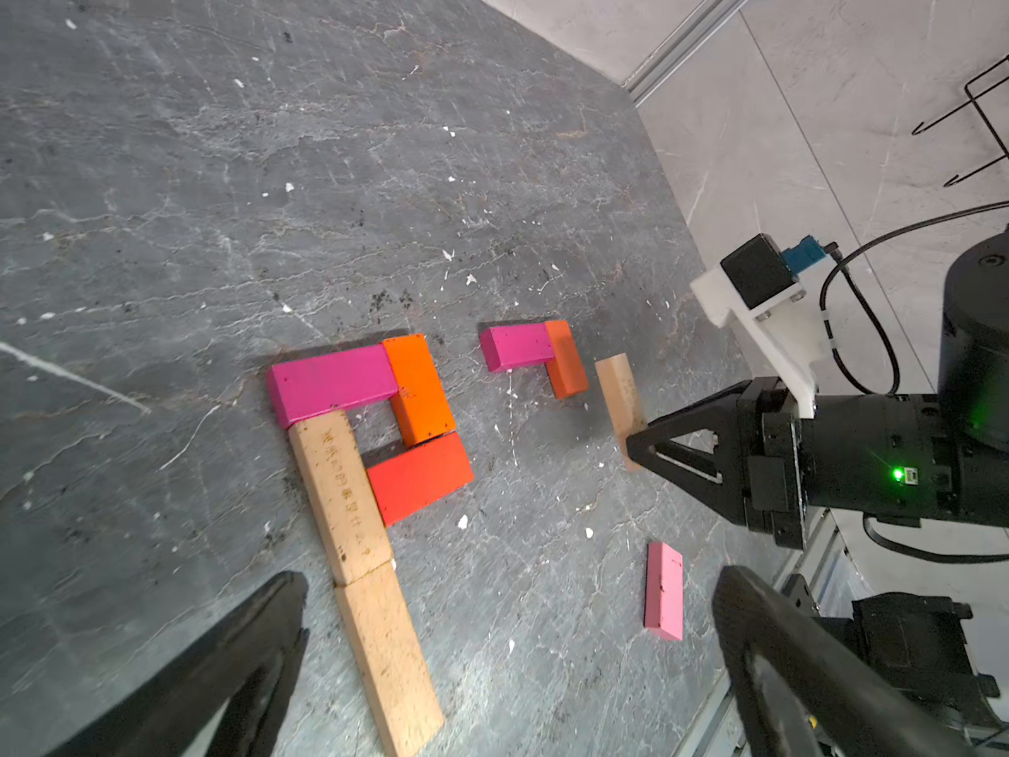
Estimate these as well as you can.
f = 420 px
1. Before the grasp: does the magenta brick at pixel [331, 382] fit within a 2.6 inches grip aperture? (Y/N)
Y
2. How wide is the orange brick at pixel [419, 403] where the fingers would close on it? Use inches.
1.1 inches
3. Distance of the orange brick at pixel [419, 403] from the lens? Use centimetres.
24.2 centimetres
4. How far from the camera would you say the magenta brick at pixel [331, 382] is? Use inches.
8.4 inches
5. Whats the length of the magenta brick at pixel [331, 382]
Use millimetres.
60 millimetres
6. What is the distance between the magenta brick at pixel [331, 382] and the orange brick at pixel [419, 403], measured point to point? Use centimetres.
4.9 centimetres
